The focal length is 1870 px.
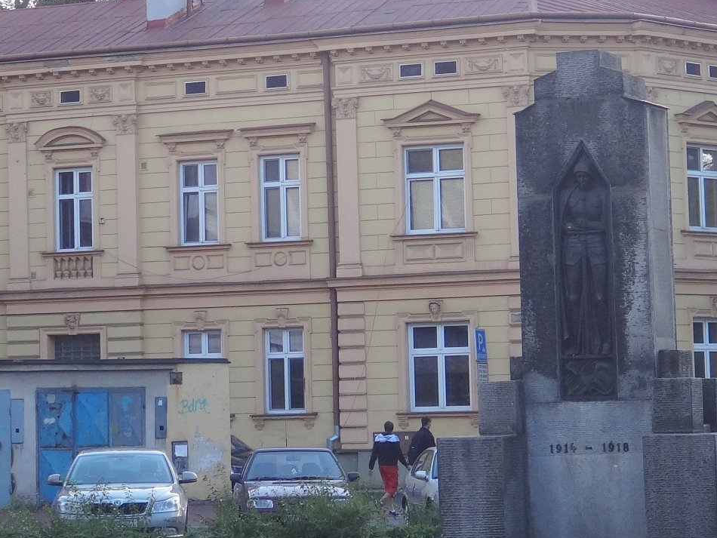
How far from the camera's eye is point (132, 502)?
25.4m

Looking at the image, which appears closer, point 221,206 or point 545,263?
point 545,263

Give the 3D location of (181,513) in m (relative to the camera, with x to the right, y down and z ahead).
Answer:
(-2.47, 3.41, 26.19)

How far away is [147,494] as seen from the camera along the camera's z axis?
85.2 feet

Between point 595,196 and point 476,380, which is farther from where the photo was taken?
point 476,380

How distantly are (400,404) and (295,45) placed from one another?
8292 mm

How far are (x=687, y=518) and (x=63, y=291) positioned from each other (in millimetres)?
30505

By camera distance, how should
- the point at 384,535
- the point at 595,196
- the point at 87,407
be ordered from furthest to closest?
the point at 87,407
the point at 384,535
the point at 595,196

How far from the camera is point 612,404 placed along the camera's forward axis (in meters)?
15.2

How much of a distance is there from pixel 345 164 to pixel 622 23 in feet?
22.2

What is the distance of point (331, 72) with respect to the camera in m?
41.8

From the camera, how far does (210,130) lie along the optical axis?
140ft

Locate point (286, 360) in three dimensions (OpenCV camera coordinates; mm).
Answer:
(-1625, 2051, 42208)

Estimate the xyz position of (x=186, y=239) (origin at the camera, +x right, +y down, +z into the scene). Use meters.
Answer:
(-3.99, -0.68, 43.15)

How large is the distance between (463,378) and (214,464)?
6043 mm

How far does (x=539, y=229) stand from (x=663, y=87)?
2699cm

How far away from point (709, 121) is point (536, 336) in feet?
92.7

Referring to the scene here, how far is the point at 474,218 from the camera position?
134 feet

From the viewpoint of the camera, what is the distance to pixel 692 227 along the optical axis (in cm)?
4255

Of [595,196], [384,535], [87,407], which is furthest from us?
[87,407]

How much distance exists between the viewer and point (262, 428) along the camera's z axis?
4187 cm

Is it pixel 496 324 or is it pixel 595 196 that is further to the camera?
pixel 496 324

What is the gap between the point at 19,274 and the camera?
4380 cm
